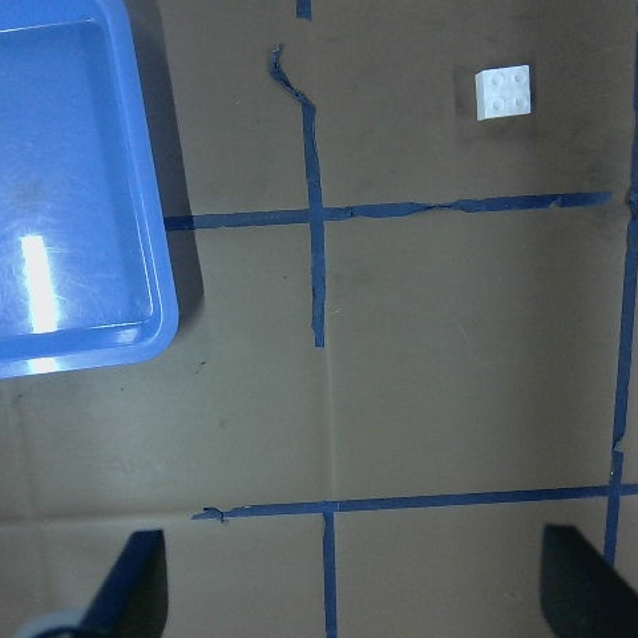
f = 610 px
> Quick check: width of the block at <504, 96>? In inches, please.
1.4
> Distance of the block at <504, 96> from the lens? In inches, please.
16.6
